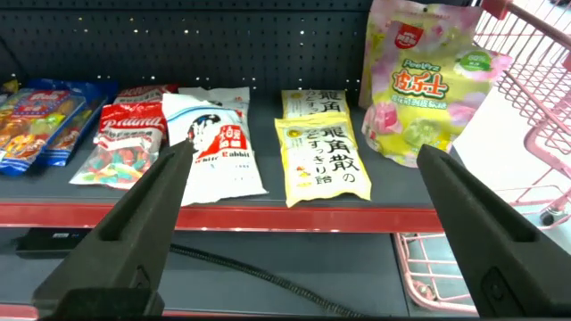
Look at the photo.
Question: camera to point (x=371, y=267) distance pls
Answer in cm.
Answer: 63.6 cm, roughly.

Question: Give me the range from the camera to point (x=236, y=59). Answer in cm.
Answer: I'd estimate 49.5 cm.

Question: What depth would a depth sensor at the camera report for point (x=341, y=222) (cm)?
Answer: Roughly 37.4 cm from the viewpoint.

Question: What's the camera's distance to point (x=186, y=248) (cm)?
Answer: Somewhere near 65.6 cm.

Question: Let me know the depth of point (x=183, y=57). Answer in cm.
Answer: It's 49.6 cm away.

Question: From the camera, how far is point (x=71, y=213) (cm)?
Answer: Somewhere near 37.7 cm.

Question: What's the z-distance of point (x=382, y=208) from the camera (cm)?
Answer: Estimated at 37.7 cm.

